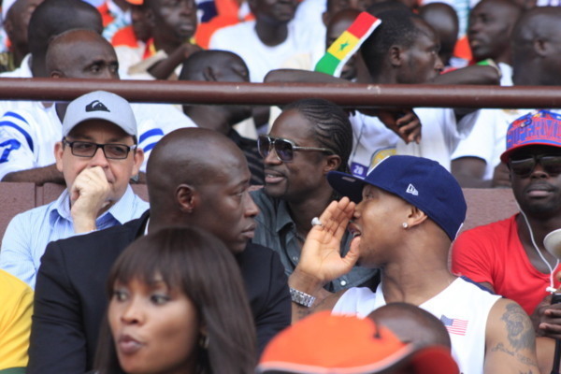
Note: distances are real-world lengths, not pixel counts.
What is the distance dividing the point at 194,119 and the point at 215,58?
1.36 ft

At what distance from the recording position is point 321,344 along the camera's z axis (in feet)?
13.1

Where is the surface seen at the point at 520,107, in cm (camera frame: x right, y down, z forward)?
(112, -37, 1000)

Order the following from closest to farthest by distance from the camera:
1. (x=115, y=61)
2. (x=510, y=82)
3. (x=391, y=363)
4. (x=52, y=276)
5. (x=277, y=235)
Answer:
(x=391, y=363)
(x=52, y=276)
(x=277, y=235)
(x=115, y=61)
(x=510, y=82)

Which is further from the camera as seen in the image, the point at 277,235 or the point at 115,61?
the point at 115,61

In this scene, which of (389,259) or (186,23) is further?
(186,23)

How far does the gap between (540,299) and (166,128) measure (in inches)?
122

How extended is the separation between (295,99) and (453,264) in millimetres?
1083

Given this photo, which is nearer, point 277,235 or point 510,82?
point 277,235

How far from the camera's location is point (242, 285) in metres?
6.07

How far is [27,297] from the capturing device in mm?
7559

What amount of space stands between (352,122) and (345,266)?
3.10 m

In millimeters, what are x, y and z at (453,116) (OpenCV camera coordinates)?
(962, -392, 11867)

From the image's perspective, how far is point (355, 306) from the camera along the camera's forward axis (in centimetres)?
823

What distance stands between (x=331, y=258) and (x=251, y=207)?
3.30 feet

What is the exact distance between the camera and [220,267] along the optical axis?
5945 millimetres

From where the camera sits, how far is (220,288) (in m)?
5.88

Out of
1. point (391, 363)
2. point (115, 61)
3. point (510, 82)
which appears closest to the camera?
point (391, 363)

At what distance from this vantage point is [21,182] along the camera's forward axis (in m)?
9.96

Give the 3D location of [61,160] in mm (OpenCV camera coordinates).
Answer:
(-947, -115, 9242)

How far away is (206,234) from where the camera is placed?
6145mm

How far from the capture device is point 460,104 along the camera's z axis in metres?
9.99

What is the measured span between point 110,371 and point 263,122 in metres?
7.74
